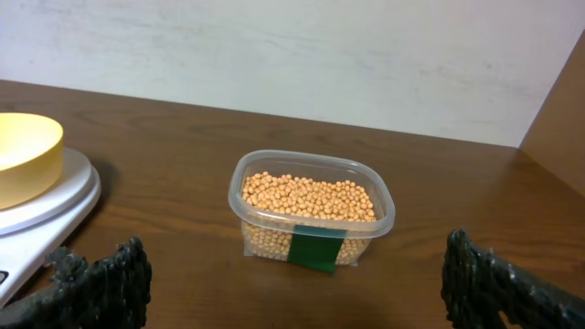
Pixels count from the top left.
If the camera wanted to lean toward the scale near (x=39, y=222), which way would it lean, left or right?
left
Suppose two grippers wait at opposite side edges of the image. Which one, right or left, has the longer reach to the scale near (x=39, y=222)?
right
